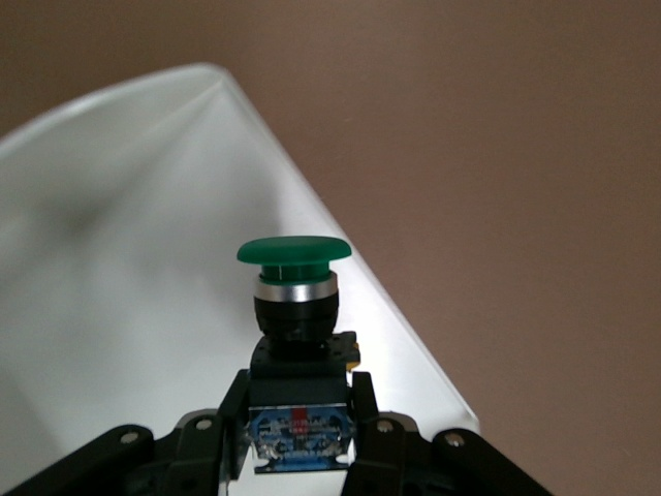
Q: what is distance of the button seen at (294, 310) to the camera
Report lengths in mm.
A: It's roughly 130 millimetres from the lens.
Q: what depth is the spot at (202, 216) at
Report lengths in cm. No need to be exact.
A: 22 centimetres, roughly.
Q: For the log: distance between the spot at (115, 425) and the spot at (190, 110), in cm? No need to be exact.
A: It comes to 18 centimetres.
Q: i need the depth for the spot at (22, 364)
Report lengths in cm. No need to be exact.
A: Looks like 21 centimetres.
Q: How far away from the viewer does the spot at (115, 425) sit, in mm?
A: About 217 millimetres.
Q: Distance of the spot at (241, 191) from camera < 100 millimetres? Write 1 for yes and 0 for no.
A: 0
